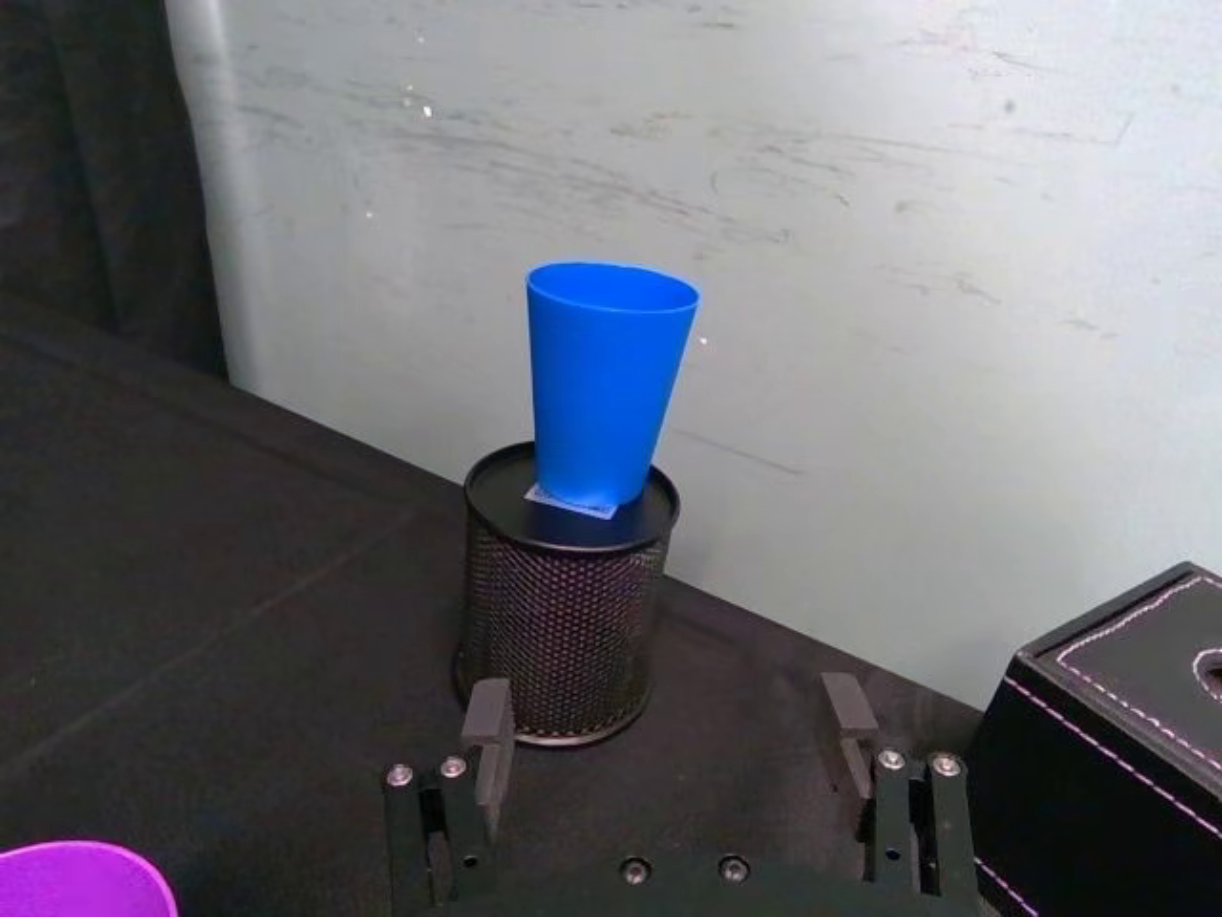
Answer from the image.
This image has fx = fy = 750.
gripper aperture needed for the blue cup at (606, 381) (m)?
0.051 metres.
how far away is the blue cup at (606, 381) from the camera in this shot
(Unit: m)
0.258 metres.
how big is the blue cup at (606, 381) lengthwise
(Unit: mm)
99 millimetres.
